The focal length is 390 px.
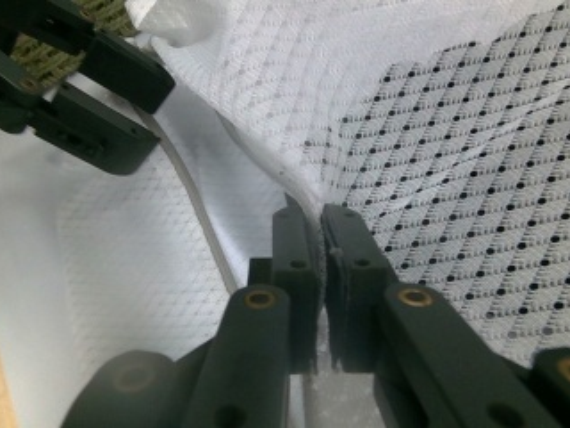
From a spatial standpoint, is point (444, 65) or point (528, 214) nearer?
point (528, 214)

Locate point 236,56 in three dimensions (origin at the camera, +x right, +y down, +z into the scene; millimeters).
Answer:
(-23, -74, 181)

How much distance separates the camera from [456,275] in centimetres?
17.4

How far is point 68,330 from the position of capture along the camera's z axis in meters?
0.201

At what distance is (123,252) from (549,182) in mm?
218

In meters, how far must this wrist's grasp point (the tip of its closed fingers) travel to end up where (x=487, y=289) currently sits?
0.102

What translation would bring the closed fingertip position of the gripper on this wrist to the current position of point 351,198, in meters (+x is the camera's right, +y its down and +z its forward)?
(0.025, -0.014, 0.076)

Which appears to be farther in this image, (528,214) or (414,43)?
(414,43)

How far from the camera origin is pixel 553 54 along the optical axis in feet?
0.645

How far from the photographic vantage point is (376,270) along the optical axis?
0.077 metres

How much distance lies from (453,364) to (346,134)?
0.519ft

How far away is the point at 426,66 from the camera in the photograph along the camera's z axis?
208 millimetres

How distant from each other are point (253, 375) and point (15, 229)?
24.4 cm

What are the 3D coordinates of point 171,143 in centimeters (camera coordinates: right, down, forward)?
(-7.0, -4.3, 23.7)

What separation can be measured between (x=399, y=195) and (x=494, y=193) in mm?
43

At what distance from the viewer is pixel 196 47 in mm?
185

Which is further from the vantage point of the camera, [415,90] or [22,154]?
[22,154]

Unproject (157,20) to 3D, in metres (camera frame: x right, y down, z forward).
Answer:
(-0.061, -0.092, 0.183)

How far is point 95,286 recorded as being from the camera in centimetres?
20.9

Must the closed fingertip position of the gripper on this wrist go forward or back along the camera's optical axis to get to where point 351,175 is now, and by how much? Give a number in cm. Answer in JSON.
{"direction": "forward", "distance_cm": 8.0}

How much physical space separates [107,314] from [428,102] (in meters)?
0.201

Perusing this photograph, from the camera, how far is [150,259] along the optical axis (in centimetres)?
21.1

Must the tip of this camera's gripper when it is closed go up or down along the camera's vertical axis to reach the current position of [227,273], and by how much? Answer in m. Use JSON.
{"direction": "down", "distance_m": 0.024}

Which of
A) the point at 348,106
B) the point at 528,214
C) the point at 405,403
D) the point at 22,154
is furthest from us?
the point at 22,154

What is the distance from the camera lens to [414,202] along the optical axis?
18.6 centimetres

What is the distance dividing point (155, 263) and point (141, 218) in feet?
0.099

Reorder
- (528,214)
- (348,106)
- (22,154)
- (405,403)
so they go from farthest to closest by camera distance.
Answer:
(22,154) → (348,106) → (528,214) → (405,403)
